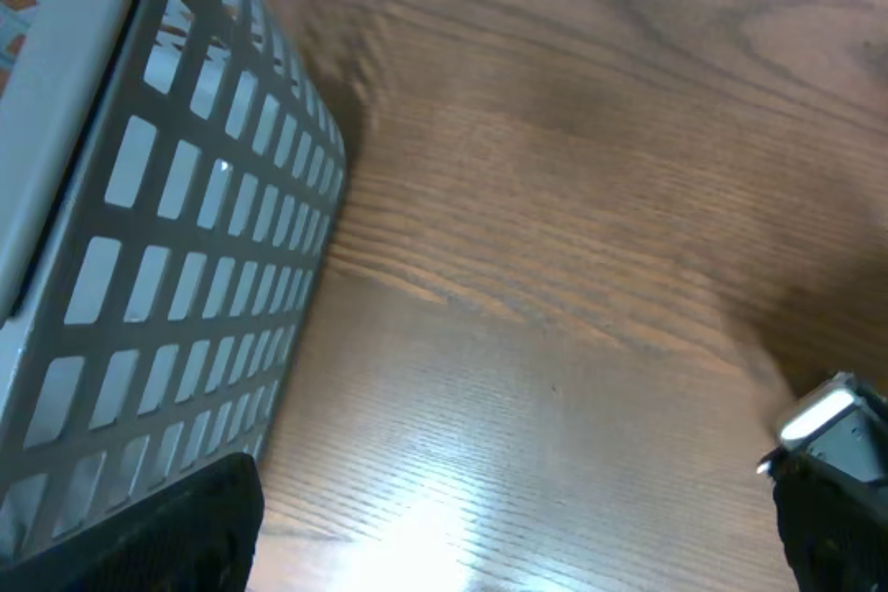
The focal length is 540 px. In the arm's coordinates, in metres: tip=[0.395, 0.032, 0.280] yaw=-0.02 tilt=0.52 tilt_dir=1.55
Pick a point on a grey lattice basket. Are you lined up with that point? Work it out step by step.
Grey lattice basket: pixel (165, 153)
Where the gripper would land: (510, 370)
Error right in the image ≈ -0.113 m
Error up in the image ≈ 0.084 m
Image right, in the arm's axes = (cos(yaw), sin(yaw)) = (cos(-0.02), sin(-0.02)) = (1.000, -0.020)
Image up, in the arm's axes = (-sin(yaw), cos(yaw)) = (0.020, 1.000)
Move = error right × image right + error up × image up = -0.113 × (1.000, -0.020) + 0.084 × (0.020, 1.000) = (-0.111, 0.086) m
New position = tip + move = (0.395, 0.032) + (-0.111, 0.086) = (0.284, 0.118) m
Distance to move = √((-0.111)² + 0.086²) = 0.140 m
Lined up (within 0.02 m)? 0.140 ≥ 0.02, so no
